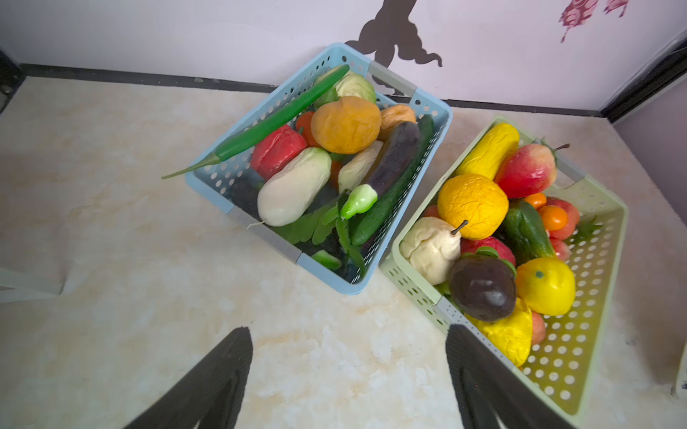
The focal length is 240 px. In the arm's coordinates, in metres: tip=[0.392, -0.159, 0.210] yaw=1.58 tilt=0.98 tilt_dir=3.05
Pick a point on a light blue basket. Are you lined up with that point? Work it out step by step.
Light blue basket: pixel (433, 108)
Spot straight below the gripper: (318, 345)
Offset right in the picture ~ 0.153 m
Offset up in the picture ~ 0.287 m
Picture right, in the arm's axes = (cos(yaw), sin(yaw)) = (cos(1.58), sin(1.58)) = (-0.009, 1.000)
Picture up, in the arm's axes = (-sin(yaw), cos(yaw)) = (-1.000, -0.009)
Move = offset right * picture right + offset up * picture up = 0.153 * (-0.009, 1.000) + 0.287 * (-1.000, -0.009) = (-0.288, 0.150) m
New position = tip + move = (0.392, -0.159) + (-0.288, 0.150) = (0.104, -0.009) m
Distance to move = sqrt((-0.288)**2 + 0.150**2) = 0.325 m
Lined up (within 0.02 m)? 0.325 >= 0.02, so no
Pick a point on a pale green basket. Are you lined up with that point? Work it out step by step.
Pale green basket: pixel (594, 297)
Spot straight below the gripper: (318, 345)
Offset right in the picture ~ 0.301 m
Offset up in the picture ~ 0.039 m
Picture right, in the arm's axes = (cos(yaw), sin(yaw)) = (cos(1.58), sin(1.58)) = (-0.009, 1.000)
Picture up, in the arm's axes = (-sin(yaw), cos(yaw)) = (-1.000, -0.009)
Move = offset right * picture right + offset up * picture up = 0.301 * (-0.009, 1.000) + 0.039 * (-1.000, -0.009) = (-0.042, 0.301) m
New position = tip + move = (0.392, -0.159) + (-0.042, 0.301) = (0.350, 0.142) m
Distance to move = sqrt((-0.042)**2 + 0.301**2) = 0.304 m
Lined up (within 0.02 m)? 0.304 >= 0.02, so no
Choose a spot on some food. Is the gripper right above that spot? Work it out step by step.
Food: pixel (472, 206)
Spot straight below the gripper: (318, 345)
Offset right in the picture ~ 0.153 m
Offset up in the picture ~ 0.120 m
Picture right, in the arm's axes = (cos(yaw), sin(yaw)) = (cos(1.58), sin(1.58)) = (-0.009, 1.000)
Picture up, in the arm's axes = (-sin(yaw), cos(yaw)) = (-1.000, -0.009)
Move = offset right * picture right + offset up * picture up = 0.153 * (-0.009, 1.000) + 0.120 * (-1.000, -0.009) = (-0.121, 0.152) m
New position = tip + move = (0.392, -0.159) + (-0.121, 0.152) = (0.271, -0.007) m
Distance to move = sqrt((-0.121)**2 + 0.152**2) = 0.194 m
Lined up (within 0.02 m)? 0.194 >= 0.02, so no
